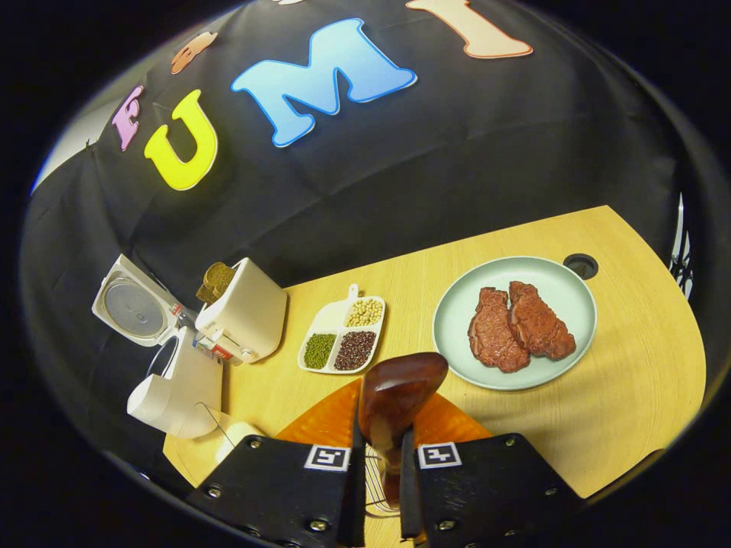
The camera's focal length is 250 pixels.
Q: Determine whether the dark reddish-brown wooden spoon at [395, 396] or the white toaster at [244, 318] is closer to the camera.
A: The nearer one is the dark reddish-brown wooden spoon.
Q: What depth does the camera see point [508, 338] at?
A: 9 inches, roughly.
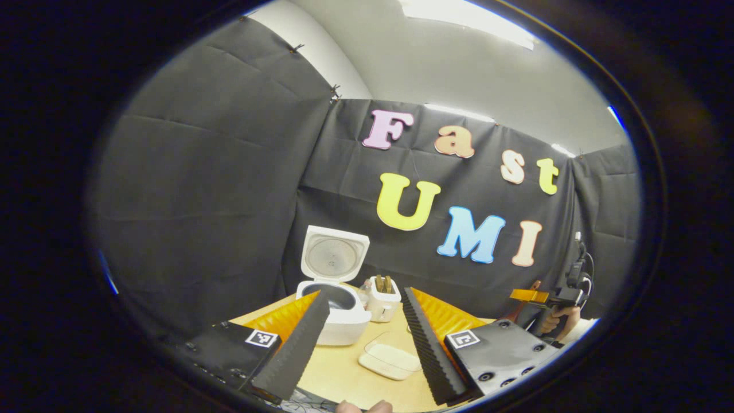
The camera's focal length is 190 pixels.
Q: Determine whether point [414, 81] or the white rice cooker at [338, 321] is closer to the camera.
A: The nearer one is the white rice cooker at [338, 321].
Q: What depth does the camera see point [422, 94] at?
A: 100 inches, roughly.
